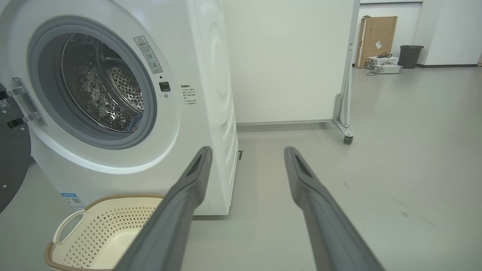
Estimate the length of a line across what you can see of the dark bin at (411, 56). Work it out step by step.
Real span: about 24.7 cm
Edges: (399, 55), (418, 57)
Span in pixels = sqrt((418 - 399)^2 + (57 - 55)^2) = 19 px
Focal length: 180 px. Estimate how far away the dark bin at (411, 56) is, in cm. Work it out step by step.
Depth = focal length * real span / span in pixels = 180 * 24.7 / 19 = 234.0 cm
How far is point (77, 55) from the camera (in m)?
0.530
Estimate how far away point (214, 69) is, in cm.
50.2
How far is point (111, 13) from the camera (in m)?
0.341
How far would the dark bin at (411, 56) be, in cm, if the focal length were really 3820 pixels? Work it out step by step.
Depth = focal length * real span / span in pixels = 3820 * 24.7 / 19 = 4966.0 cm
